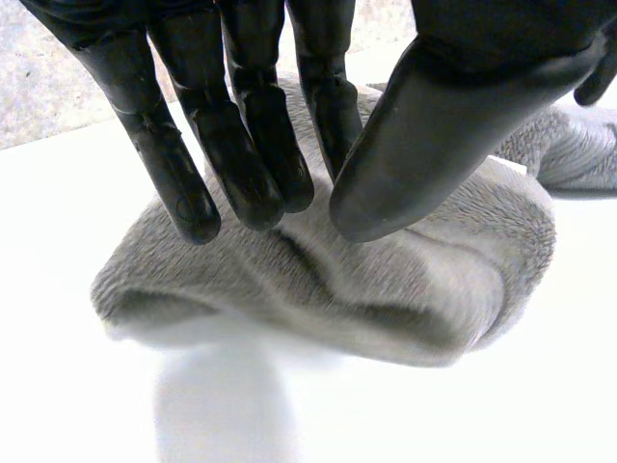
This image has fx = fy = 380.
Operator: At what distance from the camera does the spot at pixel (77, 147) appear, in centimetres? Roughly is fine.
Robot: About 56 cm.
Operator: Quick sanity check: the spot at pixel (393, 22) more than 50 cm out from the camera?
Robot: yes
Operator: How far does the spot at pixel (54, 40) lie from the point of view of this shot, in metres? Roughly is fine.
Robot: Around 0.60 m.
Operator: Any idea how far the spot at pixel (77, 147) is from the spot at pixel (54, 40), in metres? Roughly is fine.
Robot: 0.19 m
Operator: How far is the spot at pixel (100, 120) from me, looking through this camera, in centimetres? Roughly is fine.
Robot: Around 67 cm.
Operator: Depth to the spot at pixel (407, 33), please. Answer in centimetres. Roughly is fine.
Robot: 91 cm.
